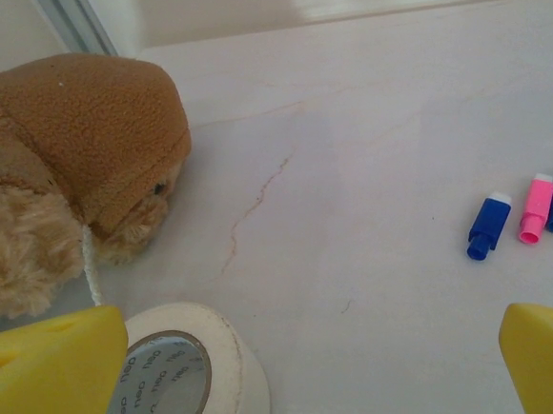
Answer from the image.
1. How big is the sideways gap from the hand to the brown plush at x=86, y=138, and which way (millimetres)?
left 111
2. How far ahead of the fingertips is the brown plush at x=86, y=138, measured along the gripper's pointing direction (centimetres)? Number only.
10.6
